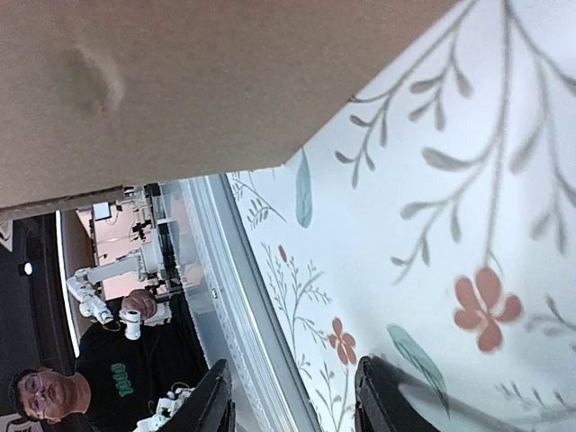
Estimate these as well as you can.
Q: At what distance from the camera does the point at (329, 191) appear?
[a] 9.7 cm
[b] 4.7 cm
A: [a]
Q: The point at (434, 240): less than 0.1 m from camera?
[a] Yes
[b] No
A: [a]
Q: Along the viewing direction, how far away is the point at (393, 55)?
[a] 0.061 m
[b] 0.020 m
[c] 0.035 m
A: [a]
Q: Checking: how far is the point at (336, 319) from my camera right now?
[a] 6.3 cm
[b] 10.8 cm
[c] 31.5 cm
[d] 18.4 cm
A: [b]
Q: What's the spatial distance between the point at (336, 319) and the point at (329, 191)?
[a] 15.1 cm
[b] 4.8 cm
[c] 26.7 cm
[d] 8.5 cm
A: [b]
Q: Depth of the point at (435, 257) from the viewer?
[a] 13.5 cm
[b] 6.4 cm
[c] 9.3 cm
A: [b]
